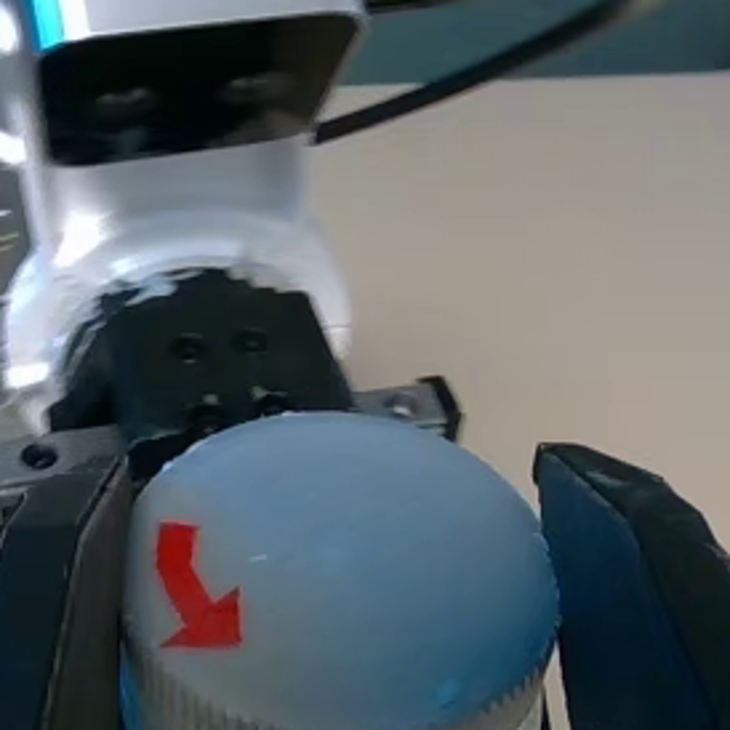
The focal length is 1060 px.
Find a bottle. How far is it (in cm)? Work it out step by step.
Location: (339, 584)
Edges: (125, 658), (543, 678)
Apparent size = sqrt((543 - 125)^2 + (678 - 658)^2) = 418 px
Real size ≈ 4.4 cm
Distance = focal length * real size / apparent size = 1060 * 4.4 / 418 = 11.2 cm
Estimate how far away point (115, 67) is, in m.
0.139
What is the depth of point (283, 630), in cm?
10.9
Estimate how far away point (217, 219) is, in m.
0.190
